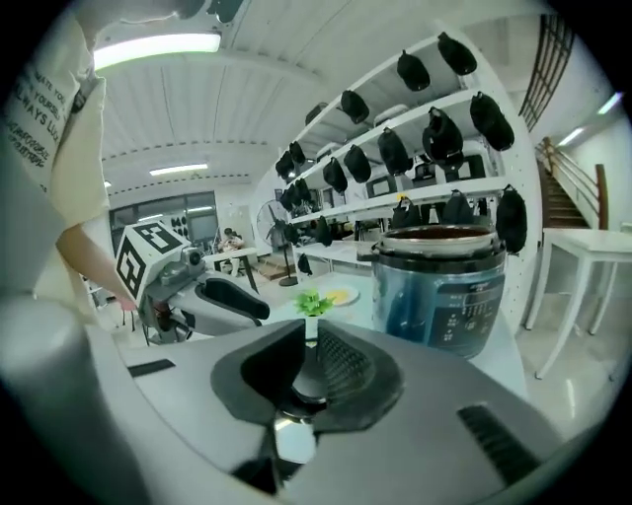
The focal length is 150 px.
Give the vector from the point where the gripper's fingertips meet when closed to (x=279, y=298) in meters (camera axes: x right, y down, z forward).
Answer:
(-0.488, 0.672, 1.980)

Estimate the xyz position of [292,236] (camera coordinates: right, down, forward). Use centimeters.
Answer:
(-25.5, -15.1, 178.0)

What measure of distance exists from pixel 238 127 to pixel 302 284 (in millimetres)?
2903

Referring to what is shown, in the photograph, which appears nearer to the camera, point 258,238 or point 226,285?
point 226,285

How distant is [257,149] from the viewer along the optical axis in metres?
2.82

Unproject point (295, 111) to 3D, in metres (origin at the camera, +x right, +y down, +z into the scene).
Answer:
(-0.305, -2.306, 1.984)

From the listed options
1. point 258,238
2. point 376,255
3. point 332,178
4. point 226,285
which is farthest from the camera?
point 258,238

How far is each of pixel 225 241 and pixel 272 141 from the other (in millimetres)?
2555

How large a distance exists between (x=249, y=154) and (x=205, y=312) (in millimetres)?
3770

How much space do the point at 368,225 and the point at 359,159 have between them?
2853 millimetres

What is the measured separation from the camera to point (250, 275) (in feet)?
6.08

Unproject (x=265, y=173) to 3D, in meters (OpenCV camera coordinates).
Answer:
(-1.535, -2.385, 4.292)

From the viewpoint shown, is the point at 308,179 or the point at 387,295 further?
the point at 308,179

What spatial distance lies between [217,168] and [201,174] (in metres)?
0.53

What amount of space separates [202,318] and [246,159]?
13.915ft

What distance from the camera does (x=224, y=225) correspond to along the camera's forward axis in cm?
376.0

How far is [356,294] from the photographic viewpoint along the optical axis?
1.641 feet

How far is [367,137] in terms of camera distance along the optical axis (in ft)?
2.56

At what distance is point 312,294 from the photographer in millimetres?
389

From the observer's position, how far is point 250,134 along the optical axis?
7.746 ft

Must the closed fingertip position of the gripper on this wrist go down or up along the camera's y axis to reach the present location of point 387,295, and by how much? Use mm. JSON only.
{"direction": "down", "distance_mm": 24}

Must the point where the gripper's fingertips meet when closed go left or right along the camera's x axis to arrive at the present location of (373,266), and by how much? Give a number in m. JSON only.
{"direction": "right", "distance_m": 0.118}

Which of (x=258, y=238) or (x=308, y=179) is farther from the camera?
(x=258, y=238)

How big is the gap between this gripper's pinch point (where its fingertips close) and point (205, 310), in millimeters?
100

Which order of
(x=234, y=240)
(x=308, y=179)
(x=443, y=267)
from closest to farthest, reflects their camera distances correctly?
1. (x=443, y=267)
2. (x=308, y=179)
3. (x=234, y=240)

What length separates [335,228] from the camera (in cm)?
274.8

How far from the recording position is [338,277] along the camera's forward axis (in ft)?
2.30
